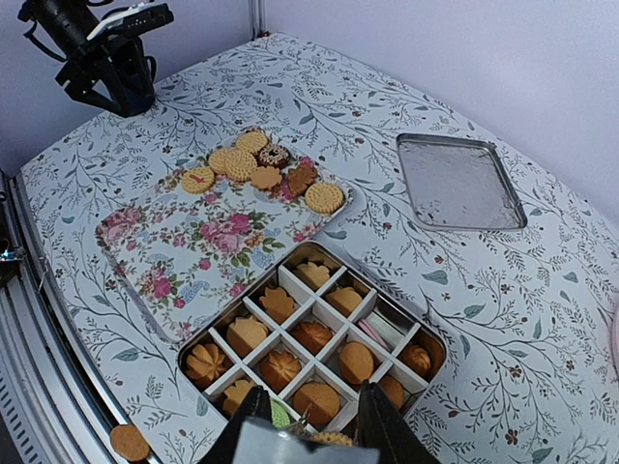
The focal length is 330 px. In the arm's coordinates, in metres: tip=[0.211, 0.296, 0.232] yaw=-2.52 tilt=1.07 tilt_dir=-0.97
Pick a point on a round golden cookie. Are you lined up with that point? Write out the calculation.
Round golden cookie: at (325, 198)
Going straight down, the gripper lands at: (307, 423)
Gap right in the image ≈ 0.025 m
Gap up in the image ≈ 0.262 m
Image right, in the arm's axes = (cos(yaw), sin(yaw)) = (cos(-2.52), sin(-2.52)) = (-0.813, -0.582)
Image up, in the arm's axes = (-sin(yaw), cos(yaw)) = (0.582, -0.813)
Move = gap right × image right + gap up × image up = 0.025 × (-0.813, -0.582) + 0.262 × (0.582, -0.813) = (0.132, -0.228) m
Goal = tip + move = (0.211, 0.296) + (0.132, -0.228) = (0.343, 0.068) m
Length of the move = √(0.132² + (-0.228)²) = 0.263 m
Lined up (within 0.02 m)? 0.263 ≥ 0.02, so no
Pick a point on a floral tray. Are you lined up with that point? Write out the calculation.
Floral tray: at (186, 251)
Going straight down, the gripper lands at: (307, 423)
Gap right in the image ≈ -0.142 m
Gap up in the image ≈ 0.188 m
Image right, in the arm's axes = (cos(yaw), sin(yaw)) = (cos(-2.52), sin(-2.52)) = (-0.813, -0.582)
Image up, in the arm's axes = (-sin(yaw), cos(yaw)) = (0.582, -0.813)
Move = gap right × image right + gap up × image up = -0.142 × (-0.813, -0.582) + 0.188 × (0.582, -0.813) = (0.225, -0.070) m
Goal = tip + move = (0.211, 0.296) + (0.225, -0.070) = (0.436, 0.226) m
Length of the move = √(0.225² + (-0.070)²) = 0.236 m
Lined up (within 0.02 m)? 0.236 ≥ 0.02, so no
